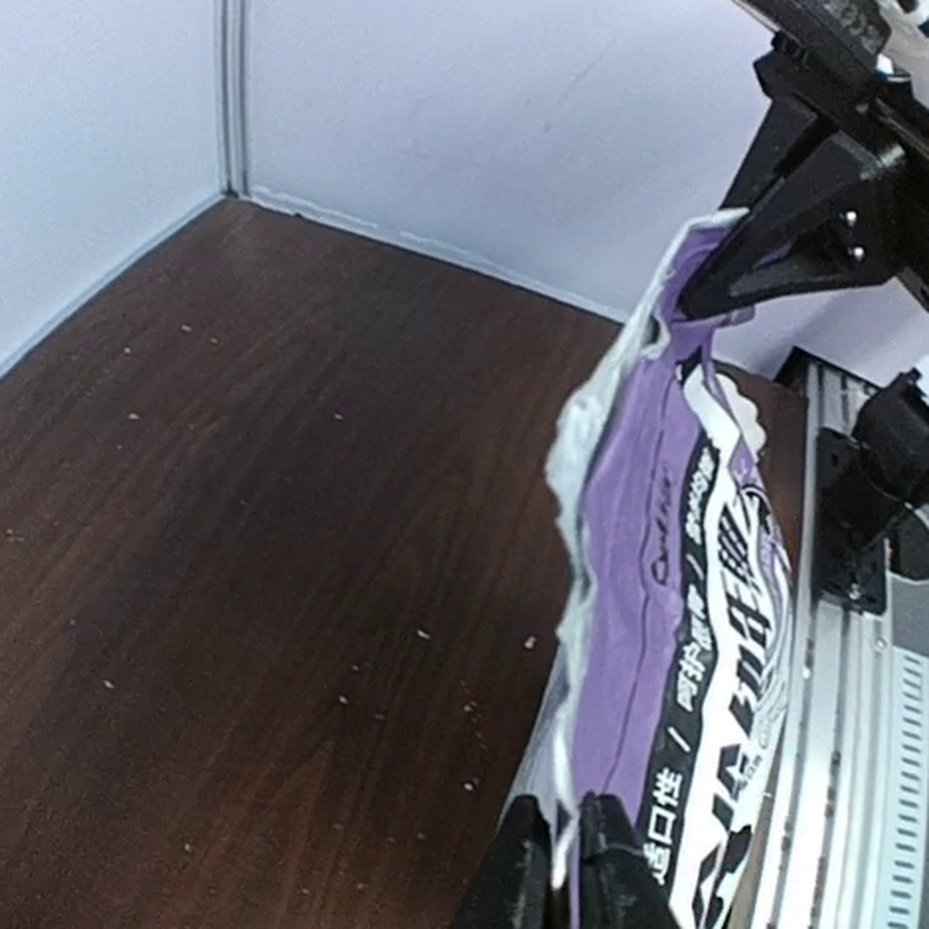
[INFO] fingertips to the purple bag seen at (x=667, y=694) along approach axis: 5 centimeters
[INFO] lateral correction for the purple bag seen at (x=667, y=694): right
